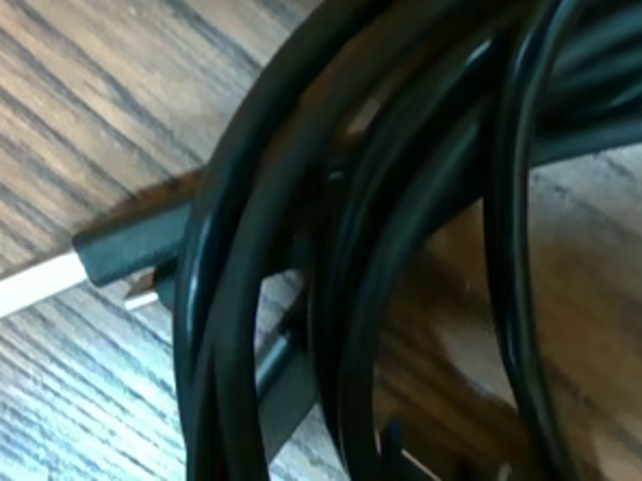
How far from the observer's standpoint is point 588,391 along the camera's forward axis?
0.331 feet

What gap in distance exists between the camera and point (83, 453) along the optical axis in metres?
0.116

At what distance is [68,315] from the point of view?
4.28 inches

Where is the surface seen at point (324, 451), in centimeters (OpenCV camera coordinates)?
(0.1, 3.3, 10.9)

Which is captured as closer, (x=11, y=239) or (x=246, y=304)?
(x=246, y=304)

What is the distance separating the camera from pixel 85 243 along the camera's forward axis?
10.2 centimetres

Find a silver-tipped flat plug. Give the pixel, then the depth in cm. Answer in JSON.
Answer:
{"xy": [42, 287], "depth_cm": 10.8}

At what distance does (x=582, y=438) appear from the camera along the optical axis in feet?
0.338

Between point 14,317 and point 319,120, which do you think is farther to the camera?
point 14,317

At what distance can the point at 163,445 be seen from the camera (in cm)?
11.3

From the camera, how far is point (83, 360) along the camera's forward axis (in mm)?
111

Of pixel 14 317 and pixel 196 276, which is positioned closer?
pixel 196 276

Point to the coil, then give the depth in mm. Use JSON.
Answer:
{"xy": [580, 37], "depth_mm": 78}

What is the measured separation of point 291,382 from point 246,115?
0.037 metres

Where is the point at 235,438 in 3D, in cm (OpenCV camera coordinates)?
(-1.0, 2.3, 8.2)

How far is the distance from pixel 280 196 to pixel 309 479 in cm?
5.2

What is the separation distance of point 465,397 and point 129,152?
6.0 centimetres

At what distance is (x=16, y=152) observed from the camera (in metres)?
0.103
